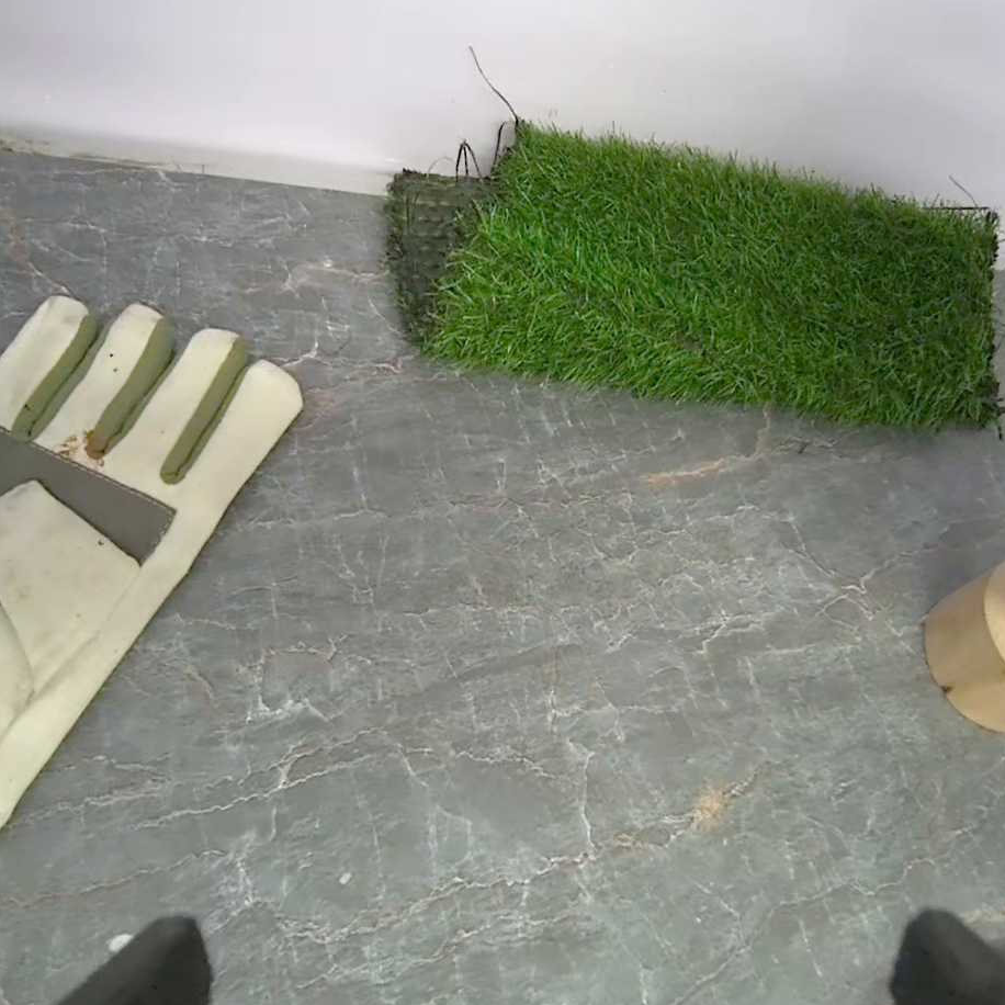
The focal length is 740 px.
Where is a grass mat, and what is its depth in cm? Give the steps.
Position in the image: (704, 280)
Opposite edges: (386, 227), (998, 325)
Size in pixels = sqrt((998 - 386)^2 + (325 - 227)^2) = 620 px
Real size: about 38.5 cm
Distance = focal length * real size / size in pixels = 740 * 38.5 / 620 = 46.0 cm
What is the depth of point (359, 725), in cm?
34.0
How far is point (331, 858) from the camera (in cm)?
31.5
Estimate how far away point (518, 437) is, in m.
0.420
